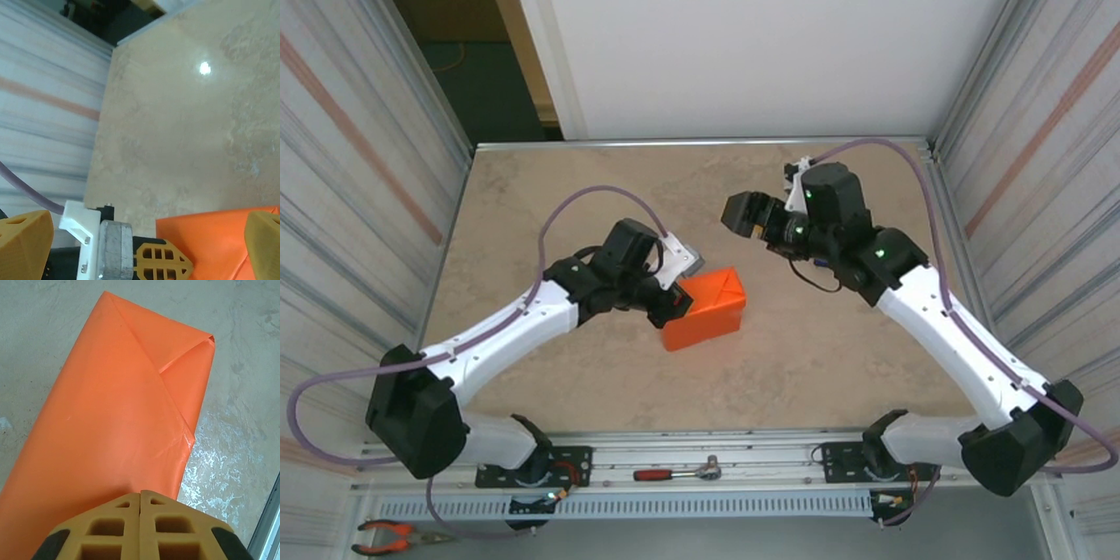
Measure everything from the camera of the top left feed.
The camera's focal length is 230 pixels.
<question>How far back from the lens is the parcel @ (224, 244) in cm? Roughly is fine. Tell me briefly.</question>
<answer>About 21 cm from the camera.</answer>
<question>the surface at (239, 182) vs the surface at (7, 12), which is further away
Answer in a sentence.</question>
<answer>The surface at (7, 12) is the farther one.</answer>
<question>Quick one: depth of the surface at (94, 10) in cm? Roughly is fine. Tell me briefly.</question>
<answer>Somewhere near 281 cm.</answer>
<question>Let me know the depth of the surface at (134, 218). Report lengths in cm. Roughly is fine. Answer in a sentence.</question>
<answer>The depth is 55 cm.</answer>
